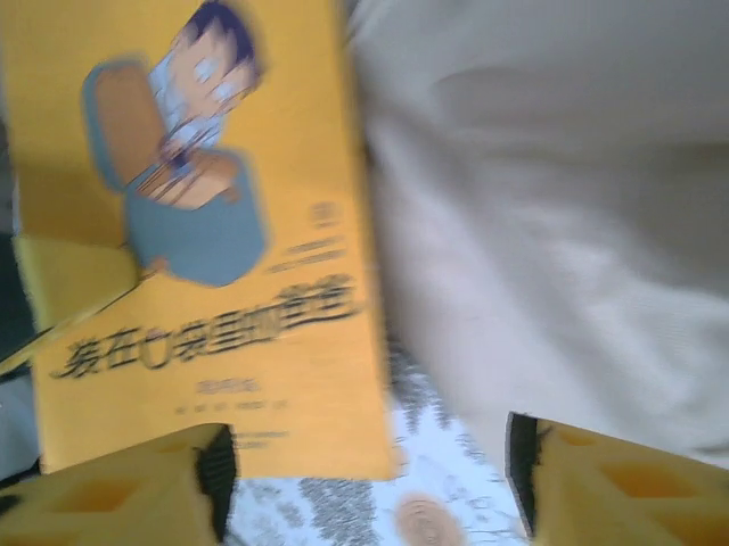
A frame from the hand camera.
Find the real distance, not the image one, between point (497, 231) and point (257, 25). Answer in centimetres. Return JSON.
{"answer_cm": 11.3}
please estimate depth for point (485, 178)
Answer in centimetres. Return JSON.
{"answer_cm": 14.9}
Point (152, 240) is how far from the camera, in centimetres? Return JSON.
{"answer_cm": 18.3}
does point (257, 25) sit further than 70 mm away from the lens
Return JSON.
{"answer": true}
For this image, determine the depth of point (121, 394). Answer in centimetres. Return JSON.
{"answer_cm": 19.0}
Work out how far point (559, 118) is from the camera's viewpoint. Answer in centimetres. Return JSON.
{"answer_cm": 13.6}
